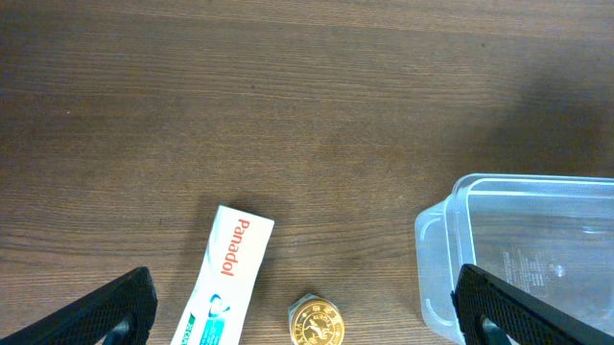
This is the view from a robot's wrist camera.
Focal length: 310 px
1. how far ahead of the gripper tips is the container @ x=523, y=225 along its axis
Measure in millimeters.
195 millimeters.
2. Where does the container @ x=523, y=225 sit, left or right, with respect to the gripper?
Right.
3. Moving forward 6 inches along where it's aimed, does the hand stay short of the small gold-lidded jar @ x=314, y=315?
No.
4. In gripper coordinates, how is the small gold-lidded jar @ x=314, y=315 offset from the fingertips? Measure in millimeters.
Right 5 millimeters, down 124 millimeters, forward 89 millimeters.
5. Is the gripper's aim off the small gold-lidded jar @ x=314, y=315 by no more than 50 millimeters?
No.
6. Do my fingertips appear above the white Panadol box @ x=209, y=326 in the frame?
Yes.
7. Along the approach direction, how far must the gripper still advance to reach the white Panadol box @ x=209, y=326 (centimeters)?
9.1 centimeters.
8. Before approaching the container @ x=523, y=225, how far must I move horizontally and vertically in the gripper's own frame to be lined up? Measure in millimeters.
Right 225 millimeters, down 119 millimeters.
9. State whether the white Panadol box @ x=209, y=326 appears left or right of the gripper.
Left.
